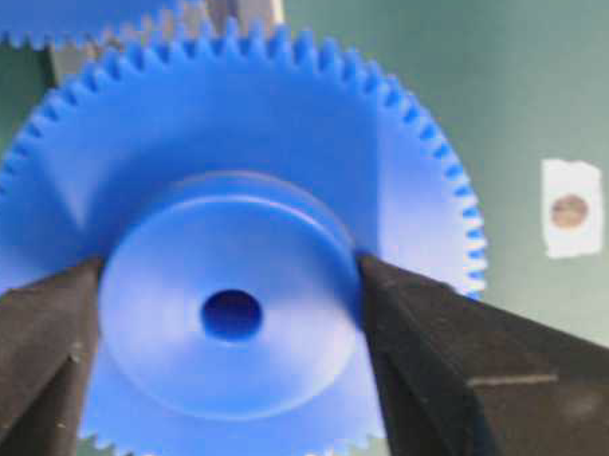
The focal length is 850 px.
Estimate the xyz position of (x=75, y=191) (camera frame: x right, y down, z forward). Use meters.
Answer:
(-0.043, -0.007, 0.159)

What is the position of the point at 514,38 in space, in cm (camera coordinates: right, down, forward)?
(6.1, -5.5, 25.3)

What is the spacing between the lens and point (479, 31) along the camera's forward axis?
0.252 meters

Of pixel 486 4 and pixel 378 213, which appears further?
pixel 486 4

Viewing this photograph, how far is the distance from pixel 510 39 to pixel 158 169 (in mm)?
136

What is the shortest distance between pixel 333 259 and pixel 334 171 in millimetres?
18

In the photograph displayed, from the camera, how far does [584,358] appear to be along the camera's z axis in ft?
0.324

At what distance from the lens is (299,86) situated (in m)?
0.156

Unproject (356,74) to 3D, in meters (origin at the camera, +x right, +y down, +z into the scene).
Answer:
(0.009, -0.028, 0.157)

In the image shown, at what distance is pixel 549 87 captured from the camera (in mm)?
259

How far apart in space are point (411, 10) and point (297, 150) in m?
0.107

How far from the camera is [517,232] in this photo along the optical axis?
0.902 feet

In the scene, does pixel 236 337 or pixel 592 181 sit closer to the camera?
pixel 236 337

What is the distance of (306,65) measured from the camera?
15.6 centimetres

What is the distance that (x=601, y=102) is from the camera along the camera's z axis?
0.261m

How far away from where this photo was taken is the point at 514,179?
268 mm

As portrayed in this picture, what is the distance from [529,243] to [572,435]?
0.199m

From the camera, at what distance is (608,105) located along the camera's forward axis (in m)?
0.262

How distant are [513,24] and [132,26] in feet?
0.380
